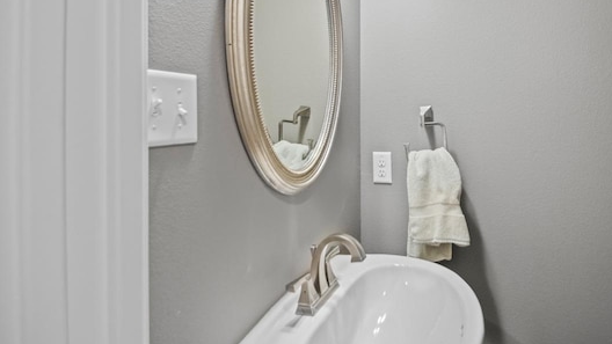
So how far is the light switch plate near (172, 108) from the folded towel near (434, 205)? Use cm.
Around 88.3 cm.
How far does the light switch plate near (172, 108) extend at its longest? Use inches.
Around 4.5 in.
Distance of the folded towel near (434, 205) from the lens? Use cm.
Around 137.1 cm.
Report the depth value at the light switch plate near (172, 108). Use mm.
Around 718 mm.
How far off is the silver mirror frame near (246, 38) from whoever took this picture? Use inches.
Around 34.4 in.
